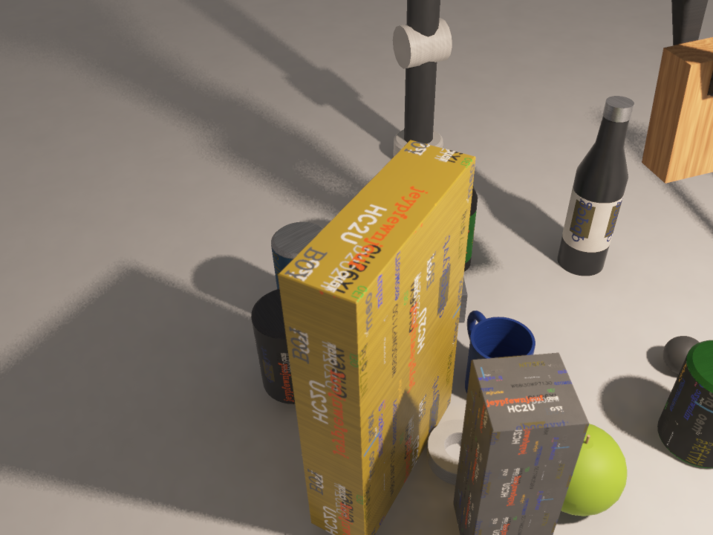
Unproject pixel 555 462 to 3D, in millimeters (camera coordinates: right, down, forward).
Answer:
(143, 140, 483)

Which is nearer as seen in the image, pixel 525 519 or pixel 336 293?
pixel 336 293

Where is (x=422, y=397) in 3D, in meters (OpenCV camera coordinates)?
(0.060, 0.117, 0.608)

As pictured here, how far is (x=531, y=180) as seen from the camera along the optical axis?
1.045 meters

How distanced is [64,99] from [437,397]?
40.03 inches

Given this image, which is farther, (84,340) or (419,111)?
(419,111)

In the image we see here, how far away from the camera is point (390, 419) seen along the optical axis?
539mm

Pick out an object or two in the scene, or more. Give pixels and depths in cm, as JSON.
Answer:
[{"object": "box", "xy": [377, 333], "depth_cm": 45.0}]

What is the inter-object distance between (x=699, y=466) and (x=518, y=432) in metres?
0.306

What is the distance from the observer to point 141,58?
56.87 inches

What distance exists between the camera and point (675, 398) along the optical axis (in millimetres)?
641

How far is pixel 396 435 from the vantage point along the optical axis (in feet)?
1.878

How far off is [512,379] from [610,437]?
0.182 metres

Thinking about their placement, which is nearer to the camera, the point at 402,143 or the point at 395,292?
the point at 395,292

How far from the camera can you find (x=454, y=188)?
502mm

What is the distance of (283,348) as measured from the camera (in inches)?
26.20

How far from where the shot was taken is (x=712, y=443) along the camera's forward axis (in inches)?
24.63

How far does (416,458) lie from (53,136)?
0.905m
